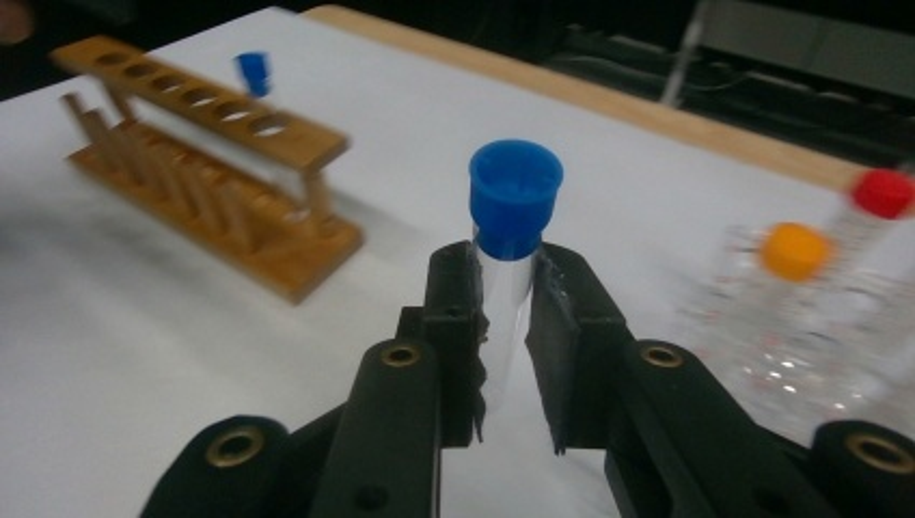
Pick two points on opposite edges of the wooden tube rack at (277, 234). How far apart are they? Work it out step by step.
Physical span: about 25.4 cm
Edges: (53, 54), (359, 244)
Apparent span = sqrt((359 - 53)^2 + (244 - 54)^2) = 360 px
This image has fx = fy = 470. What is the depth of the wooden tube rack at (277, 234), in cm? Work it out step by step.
Distance = focal length * physical span / apparent span = 470 * 25.4 / 360 = 33.2 cm
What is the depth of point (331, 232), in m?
0.30
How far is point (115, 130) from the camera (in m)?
0.29
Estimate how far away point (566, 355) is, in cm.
7.7
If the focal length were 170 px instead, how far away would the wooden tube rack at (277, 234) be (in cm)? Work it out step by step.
Distance = focal length * physical span / apparent span = 170 * 25.4 / 360 = 12.0 cm
